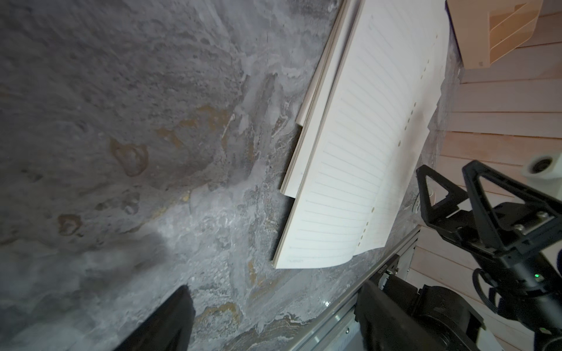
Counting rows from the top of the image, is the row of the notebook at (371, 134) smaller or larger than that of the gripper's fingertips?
smaller
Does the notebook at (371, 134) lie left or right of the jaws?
right
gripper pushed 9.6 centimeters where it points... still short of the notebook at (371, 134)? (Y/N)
Y
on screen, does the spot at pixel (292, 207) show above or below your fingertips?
above
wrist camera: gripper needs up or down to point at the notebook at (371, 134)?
up
